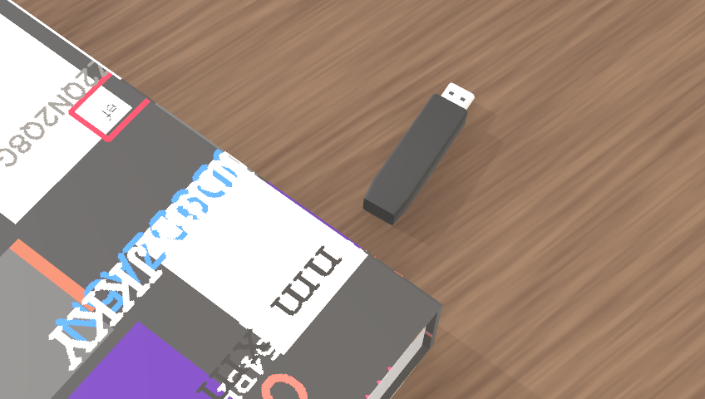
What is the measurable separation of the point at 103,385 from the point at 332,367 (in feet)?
0.173

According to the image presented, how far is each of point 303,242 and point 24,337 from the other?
70mm

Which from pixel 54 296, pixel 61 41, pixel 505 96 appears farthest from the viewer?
pixel 505 96

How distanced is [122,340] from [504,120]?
12.8cm

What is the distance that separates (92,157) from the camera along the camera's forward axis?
32.7cm

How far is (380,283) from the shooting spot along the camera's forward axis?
31.3cm

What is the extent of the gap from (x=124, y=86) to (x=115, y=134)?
0.046 ft

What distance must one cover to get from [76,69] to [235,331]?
3.33 inches

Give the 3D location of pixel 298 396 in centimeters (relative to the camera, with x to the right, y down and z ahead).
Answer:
(-1.3, 4.5, 30.0)

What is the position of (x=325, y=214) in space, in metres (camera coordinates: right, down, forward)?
(-0.007, 0.004, 0.352)

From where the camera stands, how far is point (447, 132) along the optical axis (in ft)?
1.169

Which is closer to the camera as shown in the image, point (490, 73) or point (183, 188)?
point (183, 188)

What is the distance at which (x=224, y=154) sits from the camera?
1.076ft

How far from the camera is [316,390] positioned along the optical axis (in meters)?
0.300

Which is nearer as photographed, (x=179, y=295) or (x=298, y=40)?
(x=179, y=295)

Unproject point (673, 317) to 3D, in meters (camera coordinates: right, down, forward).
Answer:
(0.084, 0.031, 0.341)

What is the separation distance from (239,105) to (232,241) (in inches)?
2.44

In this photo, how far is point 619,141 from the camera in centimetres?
36.5

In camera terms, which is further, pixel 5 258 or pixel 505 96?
pixel 505 96

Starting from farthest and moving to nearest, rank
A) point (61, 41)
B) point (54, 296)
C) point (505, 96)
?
point (505, 96) → point (61, 41) → point (54, 296)

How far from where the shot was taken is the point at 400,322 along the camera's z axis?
309mm

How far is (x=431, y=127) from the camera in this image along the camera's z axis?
35.7 centimetres

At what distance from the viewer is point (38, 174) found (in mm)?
324
